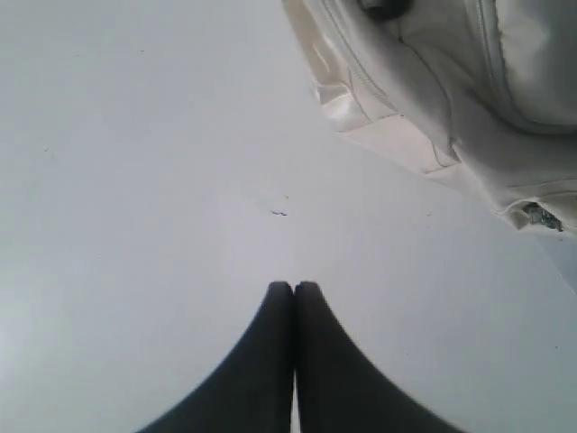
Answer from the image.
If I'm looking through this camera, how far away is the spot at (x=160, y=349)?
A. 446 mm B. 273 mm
A.
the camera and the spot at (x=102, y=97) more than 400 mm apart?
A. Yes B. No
A.
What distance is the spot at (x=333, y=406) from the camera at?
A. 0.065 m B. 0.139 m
A.
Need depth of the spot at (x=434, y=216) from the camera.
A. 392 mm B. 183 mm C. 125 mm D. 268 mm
A.
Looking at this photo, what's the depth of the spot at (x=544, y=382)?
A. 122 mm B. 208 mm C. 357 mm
C.
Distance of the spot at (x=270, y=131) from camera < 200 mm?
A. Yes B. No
B.
